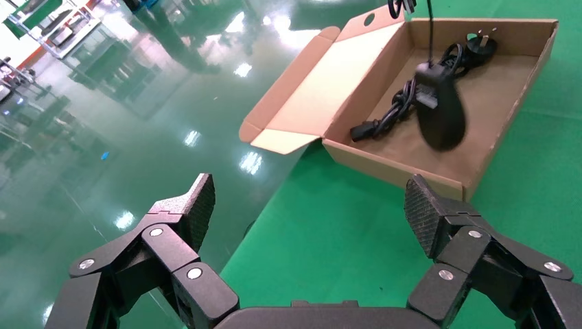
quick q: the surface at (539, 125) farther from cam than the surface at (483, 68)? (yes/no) no
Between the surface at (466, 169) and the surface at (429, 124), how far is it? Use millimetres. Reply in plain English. They're about 68 mm apart.
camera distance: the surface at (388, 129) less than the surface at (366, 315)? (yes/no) no
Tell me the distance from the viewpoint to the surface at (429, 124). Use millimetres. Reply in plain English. It's roughly 324 mm from the lens.
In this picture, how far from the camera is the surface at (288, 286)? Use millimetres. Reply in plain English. It's 351 mm away.
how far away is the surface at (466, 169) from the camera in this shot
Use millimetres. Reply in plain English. The depth is 332 mm.
